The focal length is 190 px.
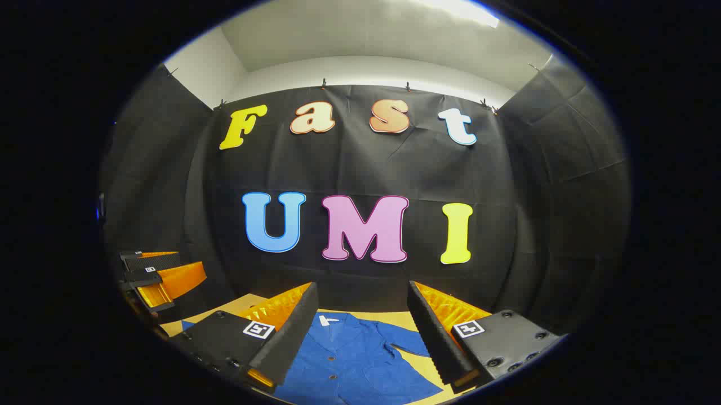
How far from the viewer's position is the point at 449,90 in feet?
3.078

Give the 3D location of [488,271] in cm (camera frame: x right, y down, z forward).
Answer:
(65.8, 38.2, 71.2)

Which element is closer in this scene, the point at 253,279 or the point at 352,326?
the point at 352,326

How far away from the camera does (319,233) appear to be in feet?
2.510

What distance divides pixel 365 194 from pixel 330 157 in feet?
0.863

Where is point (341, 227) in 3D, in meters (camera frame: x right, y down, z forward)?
(-0.087, 0.097, 0.754)

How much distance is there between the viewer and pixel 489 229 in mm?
736

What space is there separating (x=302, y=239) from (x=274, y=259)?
0.199 meters

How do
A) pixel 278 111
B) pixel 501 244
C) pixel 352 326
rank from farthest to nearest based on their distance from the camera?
pixel 278 111 → pixel 501 244 → pixel 352 326

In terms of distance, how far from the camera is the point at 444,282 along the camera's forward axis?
2.368ft

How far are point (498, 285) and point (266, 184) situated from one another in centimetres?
138.2

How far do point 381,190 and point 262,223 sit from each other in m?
0.581

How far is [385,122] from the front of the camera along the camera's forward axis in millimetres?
840

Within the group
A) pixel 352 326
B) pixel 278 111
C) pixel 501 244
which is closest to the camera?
pixel 352 326

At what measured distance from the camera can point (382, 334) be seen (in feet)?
1.697

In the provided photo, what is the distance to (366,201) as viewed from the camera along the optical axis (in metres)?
0.765

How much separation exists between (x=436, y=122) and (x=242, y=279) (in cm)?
146.0

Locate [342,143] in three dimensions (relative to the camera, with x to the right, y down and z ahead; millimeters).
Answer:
(-90, -347, 805)

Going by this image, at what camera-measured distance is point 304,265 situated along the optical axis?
2.497 feet

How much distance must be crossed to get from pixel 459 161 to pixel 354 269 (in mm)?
782

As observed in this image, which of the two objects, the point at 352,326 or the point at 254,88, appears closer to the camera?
the point at 352,326

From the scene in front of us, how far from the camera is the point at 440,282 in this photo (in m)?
0.722

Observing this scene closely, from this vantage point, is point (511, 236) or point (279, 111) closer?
point (511, 236)
